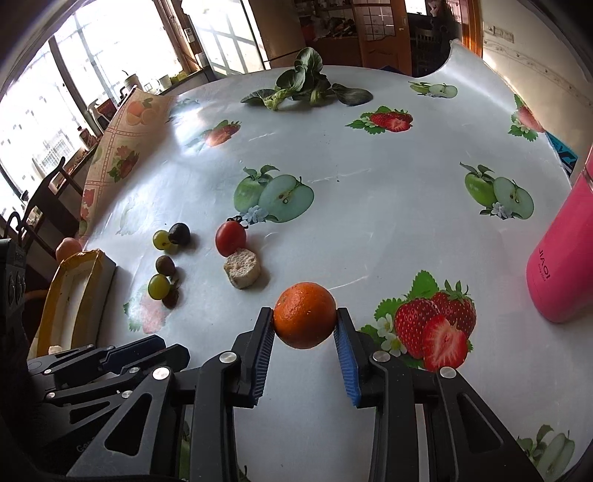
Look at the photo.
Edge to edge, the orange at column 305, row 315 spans 3.2 cm.
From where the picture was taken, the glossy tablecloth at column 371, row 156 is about 23.3 cm away.
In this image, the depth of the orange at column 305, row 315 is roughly 10.5 cm.
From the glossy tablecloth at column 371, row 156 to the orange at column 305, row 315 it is 20.5 cm.
